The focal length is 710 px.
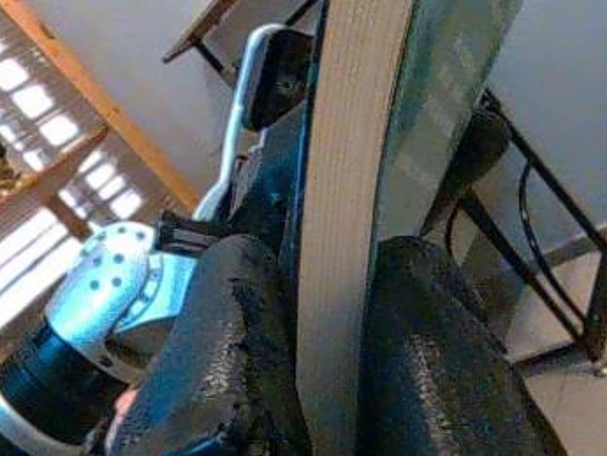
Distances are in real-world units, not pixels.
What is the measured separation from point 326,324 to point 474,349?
0.015 m

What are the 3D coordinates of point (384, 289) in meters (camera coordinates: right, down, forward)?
(0.008, 0.007, 0.077)

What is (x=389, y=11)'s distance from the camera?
0.224 feet

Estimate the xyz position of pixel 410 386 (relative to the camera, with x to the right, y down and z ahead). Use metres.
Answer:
(0.010, 0.014, 0.066)

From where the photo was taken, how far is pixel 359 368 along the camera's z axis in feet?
0.251

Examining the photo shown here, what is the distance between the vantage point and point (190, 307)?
0.077 m

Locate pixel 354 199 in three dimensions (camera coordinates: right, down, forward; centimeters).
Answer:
(0.5, -0.3, 7.3)

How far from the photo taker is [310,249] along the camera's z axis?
73 millimetres

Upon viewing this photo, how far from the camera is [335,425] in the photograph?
0.077 metres

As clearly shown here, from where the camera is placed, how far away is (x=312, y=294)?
74mm

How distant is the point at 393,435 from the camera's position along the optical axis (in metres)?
0.066

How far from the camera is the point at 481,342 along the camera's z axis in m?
0.072

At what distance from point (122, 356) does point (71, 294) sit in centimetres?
3.8

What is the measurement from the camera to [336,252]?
2.90 inches

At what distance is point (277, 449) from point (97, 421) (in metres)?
0.305

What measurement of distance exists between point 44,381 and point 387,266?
0.951 feet

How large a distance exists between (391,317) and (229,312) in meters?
0.016
